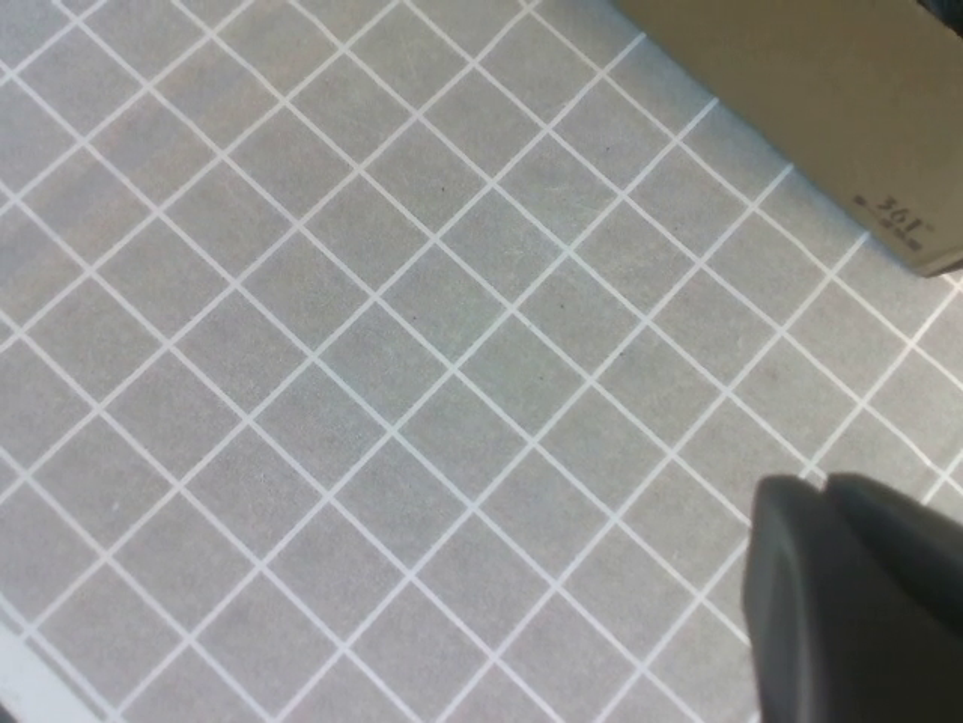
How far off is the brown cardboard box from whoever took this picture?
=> The brown cardboard box sits about 371 millimetres away.
